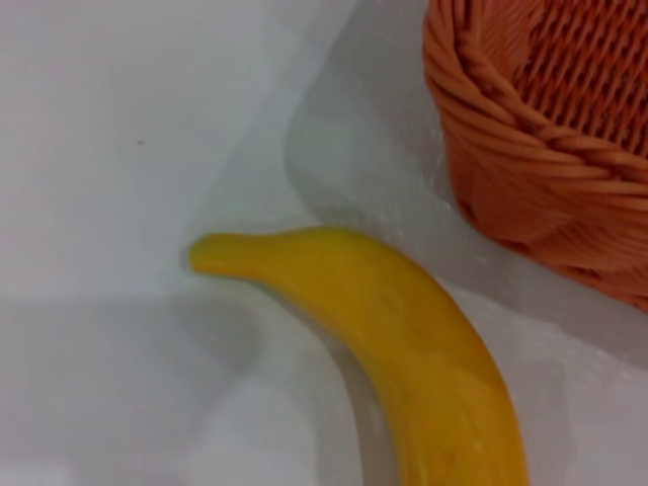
A string stretched from pixel (355, 286) to pixel (269, 373) would measure 4.7 cm.
Of pixel (269, 373) and pixel (83, 65), the more distant from the viewpoint is pixel (83, 65).
In this image, pixel (629, 54) is behind pixel (355, 286) by roughly 6.0 cm.
A straight line from pixel (159, 251) to pixel (629, 54) would be 20.3 cm long.
The distance from the camera to pixel (159, 251) is 22.6 cm.
